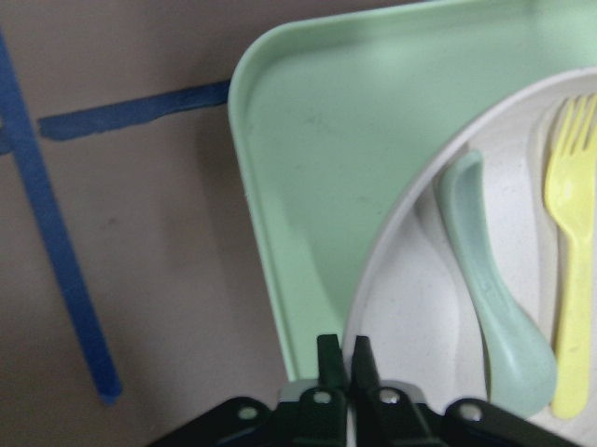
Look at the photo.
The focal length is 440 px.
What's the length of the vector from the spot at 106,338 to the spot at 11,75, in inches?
Looks like 4.8in.

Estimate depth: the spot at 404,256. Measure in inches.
The camera is 6.9in from the spot at 404,256.

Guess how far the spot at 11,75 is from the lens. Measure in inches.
6.9in from the camera.

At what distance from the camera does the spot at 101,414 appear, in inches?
It's 8.4in away.

